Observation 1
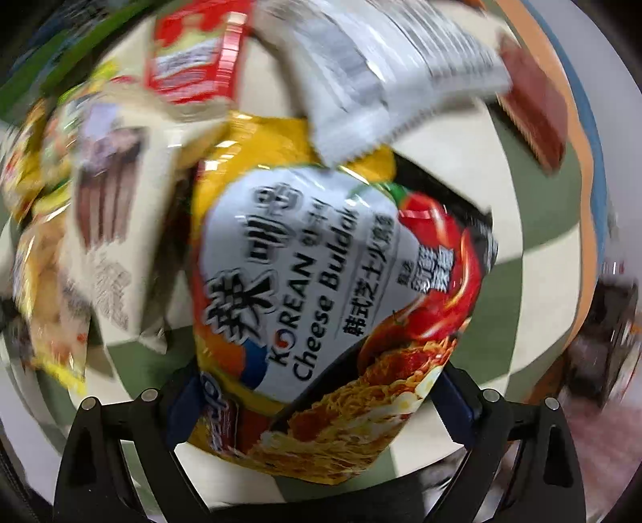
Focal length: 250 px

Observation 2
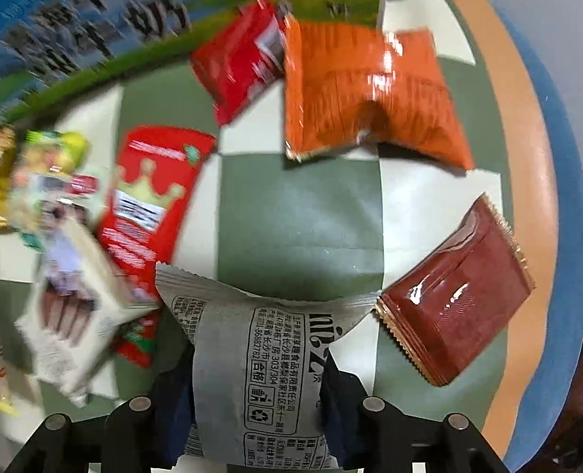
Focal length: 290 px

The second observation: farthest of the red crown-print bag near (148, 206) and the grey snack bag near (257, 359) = the red crown-print bag
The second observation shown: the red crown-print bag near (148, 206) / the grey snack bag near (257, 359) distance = 0.113 m
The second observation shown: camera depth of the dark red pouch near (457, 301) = 0.147 m
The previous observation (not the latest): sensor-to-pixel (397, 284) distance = 0.063 m
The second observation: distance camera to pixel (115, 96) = 0.175 m
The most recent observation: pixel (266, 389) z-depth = 0.082 m
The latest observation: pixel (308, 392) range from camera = 0.083 m
